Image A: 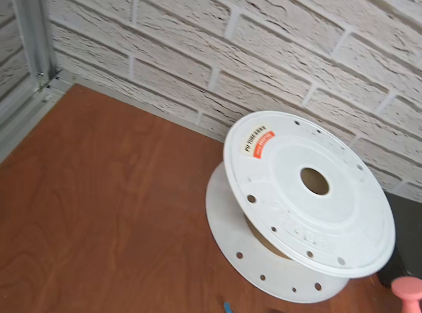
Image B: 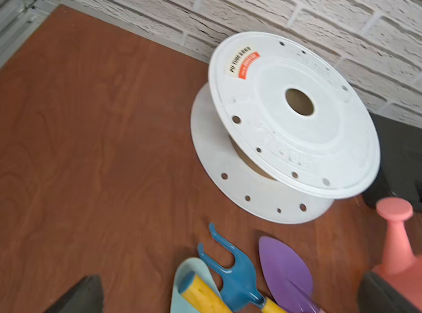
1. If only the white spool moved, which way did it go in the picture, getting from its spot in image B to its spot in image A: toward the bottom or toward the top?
toward the bottom
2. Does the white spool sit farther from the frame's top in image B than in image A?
no
